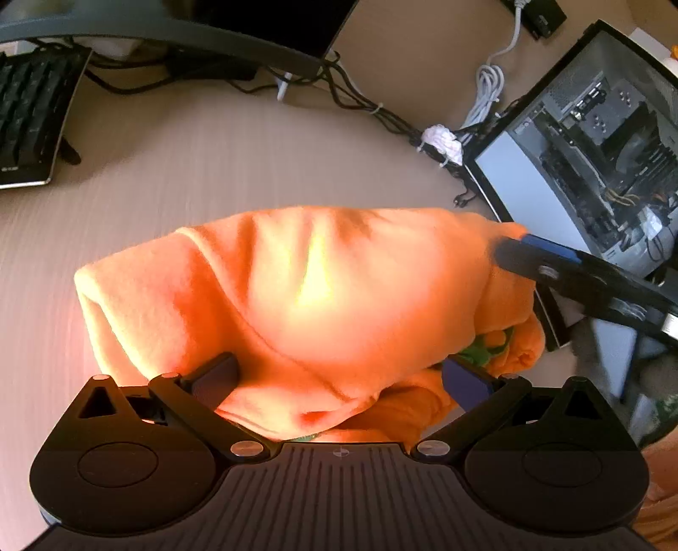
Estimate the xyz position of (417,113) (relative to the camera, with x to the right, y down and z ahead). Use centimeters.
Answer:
(13.9, -29.3, 48.1)

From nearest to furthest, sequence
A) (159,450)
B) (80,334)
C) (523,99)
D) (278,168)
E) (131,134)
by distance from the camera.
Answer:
(159,450) → (80,334) → (131,134) → (278,168) → (523,99)

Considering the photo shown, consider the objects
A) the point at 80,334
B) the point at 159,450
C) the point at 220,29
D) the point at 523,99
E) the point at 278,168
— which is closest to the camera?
the point at 159,450

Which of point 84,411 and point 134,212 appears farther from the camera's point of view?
point 134,212

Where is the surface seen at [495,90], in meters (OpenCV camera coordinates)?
(0.270, -0.328, 0.419)

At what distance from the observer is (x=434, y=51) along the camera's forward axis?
0.37 meters

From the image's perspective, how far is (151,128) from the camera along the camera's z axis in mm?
216

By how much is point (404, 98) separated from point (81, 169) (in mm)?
466

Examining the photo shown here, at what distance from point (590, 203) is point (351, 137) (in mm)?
341

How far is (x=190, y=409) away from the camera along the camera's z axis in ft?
0.24

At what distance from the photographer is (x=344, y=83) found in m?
0.39

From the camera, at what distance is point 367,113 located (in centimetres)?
44.0

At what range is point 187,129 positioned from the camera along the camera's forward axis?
237 millimetres

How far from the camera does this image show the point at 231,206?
22.1cm

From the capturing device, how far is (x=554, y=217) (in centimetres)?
37.2

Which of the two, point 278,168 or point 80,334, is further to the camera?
point 278,168

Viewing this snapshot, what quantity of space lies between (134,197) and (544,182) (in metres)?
0.50

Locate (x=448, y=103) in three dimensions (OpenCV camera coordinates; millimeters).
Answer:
(194, -316, 469)

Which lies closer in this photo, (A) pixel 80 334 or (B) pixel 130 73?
(A) pixel 80 334

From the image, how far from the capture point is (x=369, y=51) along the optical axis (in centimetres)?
36.2

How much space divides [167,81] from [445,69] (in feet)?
1.35

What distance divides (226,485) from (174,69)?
39.0cm

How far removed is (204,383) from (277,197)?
7.24 inches
